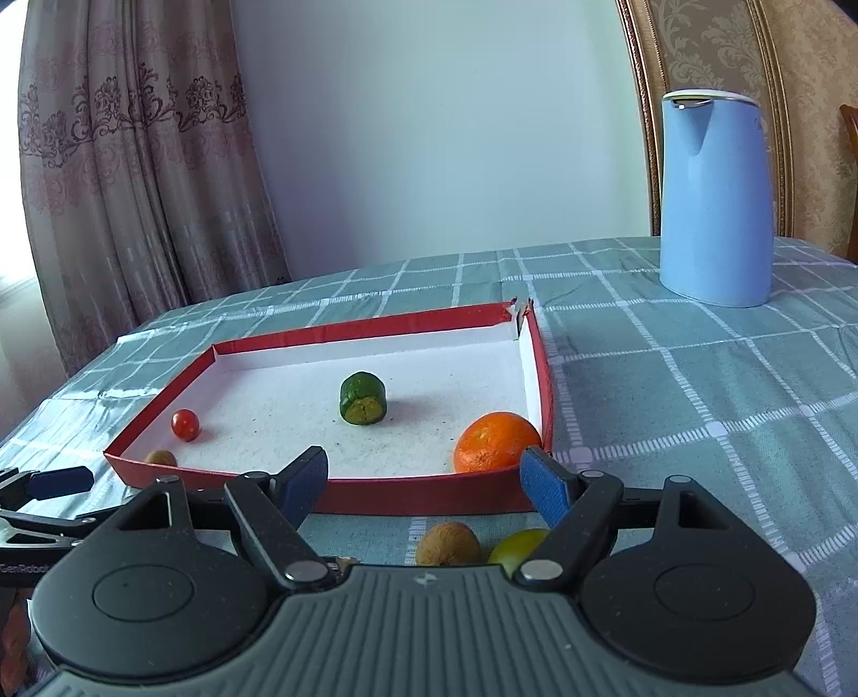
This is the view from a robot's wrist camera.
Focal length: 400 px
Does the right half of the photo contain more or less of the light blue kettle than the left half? More.
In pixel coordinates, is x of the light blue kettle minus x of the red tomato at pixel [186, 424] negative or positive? Positive.
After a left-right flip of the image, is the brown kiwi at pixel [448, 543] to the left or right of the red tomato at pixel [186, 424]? Left.
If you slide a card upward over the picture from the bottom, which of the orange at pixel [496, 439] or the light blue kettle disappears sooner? The orange.
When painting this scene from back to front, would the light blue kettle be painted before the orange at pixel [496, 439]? Yes.
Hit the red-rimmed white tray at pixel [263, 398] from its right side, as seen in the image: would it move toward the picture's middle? No.
